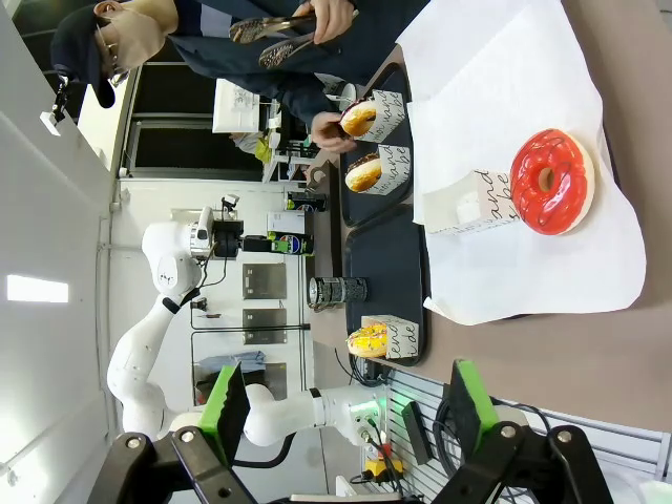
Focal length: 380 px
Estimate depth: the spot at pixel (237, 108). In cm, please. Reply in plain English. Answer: The distance between the lens and the spot at pixel (237, 108) is 235.5 cm.
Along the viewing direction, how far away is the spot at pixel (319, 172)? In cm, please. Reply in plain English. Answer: The depth of the spot at pixel (319, 172) is 111.3 cm.
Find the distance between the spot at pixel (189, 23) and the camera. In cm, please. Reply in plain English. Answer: Relative to the camera, the spot at pixel (189, 23) sits at a depth of 63.8 cm.
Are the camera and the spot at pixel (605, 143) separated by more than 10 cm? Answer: yep
